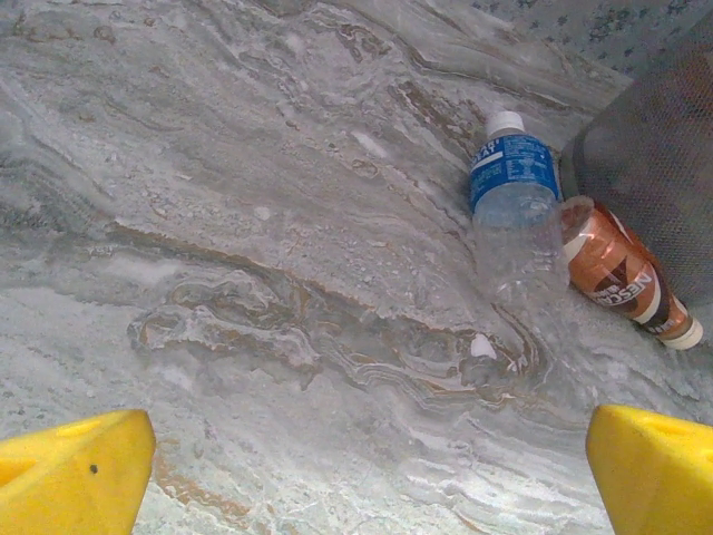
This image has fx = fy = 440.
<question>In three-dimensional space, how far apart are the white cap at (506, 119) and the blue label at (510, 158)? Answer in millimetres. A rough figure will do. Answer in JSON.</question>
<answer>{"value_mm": 58}</answer>
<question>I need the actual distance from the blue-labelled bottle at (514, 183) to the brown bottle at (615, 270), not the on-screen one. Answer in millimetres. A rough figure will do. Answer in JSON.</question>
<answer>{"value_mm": 104}</answer>
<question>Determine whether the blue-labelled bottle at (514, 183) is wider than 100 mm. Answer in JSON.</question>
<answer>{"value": false}</answer>
